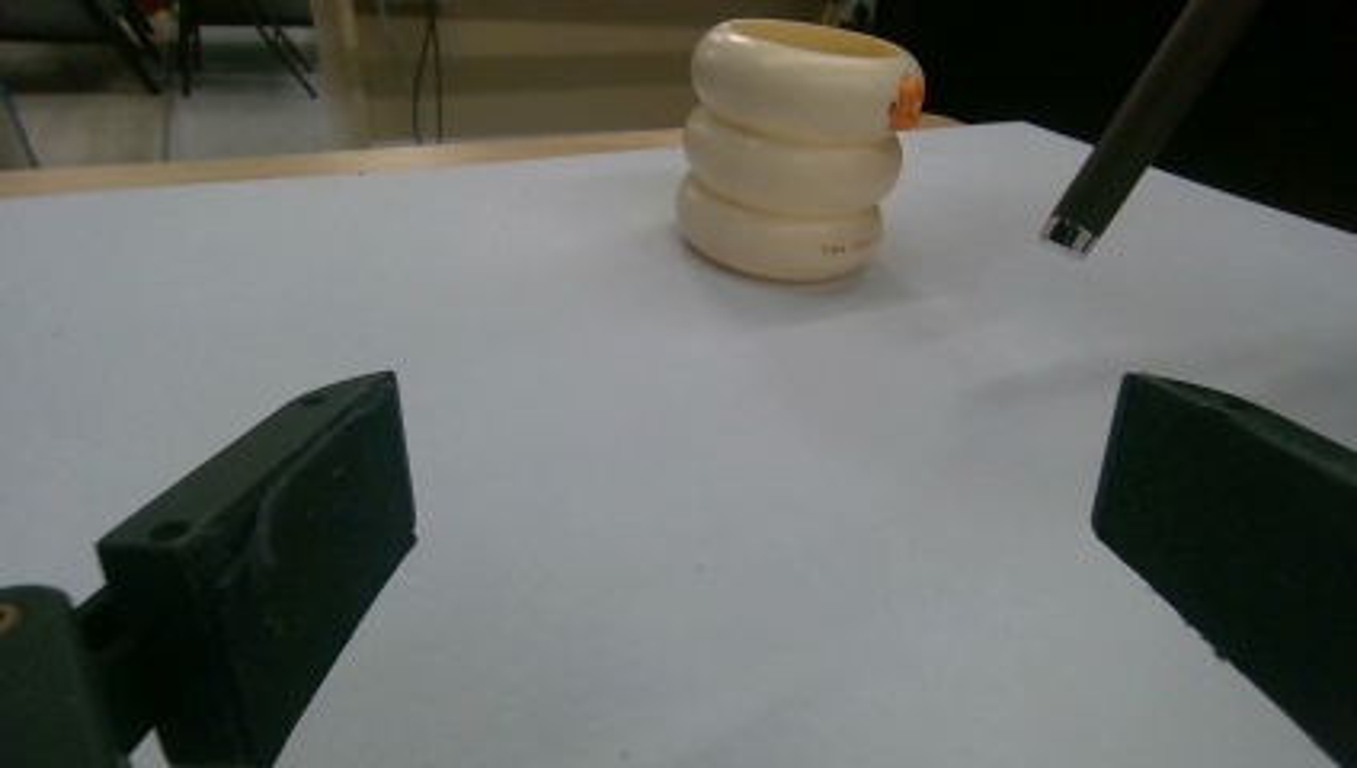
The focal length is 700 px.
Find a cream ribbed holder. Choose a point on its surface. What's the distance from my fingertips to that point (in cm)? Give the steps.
Where the fingertips would meet: pixel (740, 396), depth ≈ 11.2 cm
Cream ribbed holder: pixel (808, 88), depth ≈ 27.4 cm
Forward = object depth − fingertip depth = 27.4 − 11.2 = 16.2 cm
Right of the fingertips ≈ 4.1 cm
Down from the fingertips ≈ -11.9 cm
Total distance = √(forward² + right² + down²) = √(16.2² + 4.1² + (-11.9)²) = 20.5 cm
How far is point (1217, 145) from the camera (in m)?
0.728
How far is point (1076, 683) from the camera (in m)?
0.171
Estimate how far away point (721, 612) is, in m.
0.176
